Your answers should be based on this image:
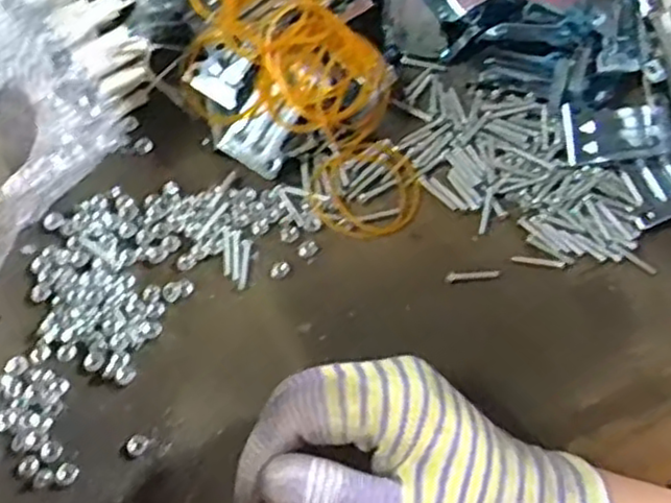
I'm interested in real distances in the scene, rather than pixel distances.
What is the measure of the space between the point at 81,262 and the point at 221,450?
12.3cm

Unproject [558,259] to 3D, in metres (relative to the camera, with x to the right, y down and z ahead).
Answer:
(0.120, 0.004, 0.399)

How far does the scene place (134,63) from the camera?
39.0 centimetres

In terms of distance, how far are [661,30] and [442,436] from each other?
10.12 inches

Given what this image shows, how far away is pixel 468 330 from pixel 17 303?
233 mm

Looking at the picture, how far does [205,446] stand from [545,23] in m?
0.289

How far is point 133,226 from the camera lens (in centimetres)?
38.5

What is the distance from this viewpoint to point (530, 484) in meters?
0.291

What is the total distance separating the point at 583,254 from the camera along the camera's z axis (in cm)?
40.2

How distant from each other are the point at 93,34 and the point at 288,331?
0.173 meters

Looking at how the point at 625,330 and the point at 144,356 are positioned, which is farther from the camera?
the point at 625,330

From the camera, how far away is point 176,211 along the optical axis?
39.1cm

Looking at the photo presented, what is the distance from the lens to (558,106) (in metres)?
0.427

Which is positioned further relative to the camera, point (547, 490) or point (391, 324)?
point (391, 324)

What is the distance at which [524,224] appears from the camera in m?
0.408

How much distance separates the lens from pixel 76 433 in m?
0.338

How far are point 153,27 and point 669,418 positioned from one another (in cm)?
33.3

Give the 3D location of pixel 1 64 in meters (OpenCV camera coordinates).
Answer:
(-0.151, -0.085, 0.319)

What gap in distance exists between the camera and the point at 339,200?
0.398m

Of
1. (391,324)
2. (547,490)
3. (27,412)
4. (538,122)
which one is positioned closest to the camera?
(547,490)

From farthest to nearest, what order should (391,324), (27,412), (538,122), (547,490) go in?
1. (538,122)
2. (391,324)
3. (27,412)
4. (547,490)

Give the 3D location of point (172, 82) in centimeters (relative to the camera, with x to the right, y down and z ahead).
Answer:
(-9.4, -9.7, 41.5)

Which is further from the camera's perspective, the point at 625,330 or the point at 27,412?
the point at 625,330
